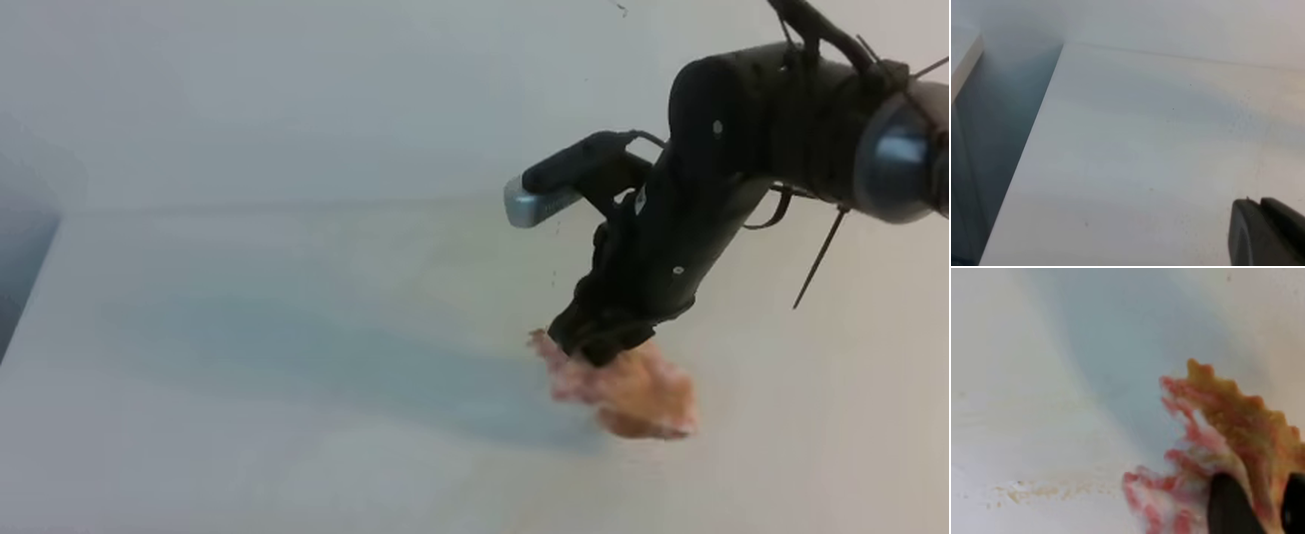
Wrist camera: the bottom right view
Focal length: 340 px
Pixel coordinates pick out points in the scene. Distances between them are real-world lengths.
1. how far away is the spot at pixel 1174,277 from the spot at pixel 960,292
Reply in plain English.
Somewhere around 12.4 centimeters.
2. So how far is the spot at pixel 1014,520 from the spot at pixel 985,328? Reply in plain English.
Somewhere around 11.8 centimeters.
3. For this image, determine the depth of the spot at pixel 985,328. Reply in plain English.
19.9 centimeters or so.
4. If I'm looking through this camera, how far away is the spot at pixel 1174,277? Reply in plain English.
That's 19.4 centimeters.
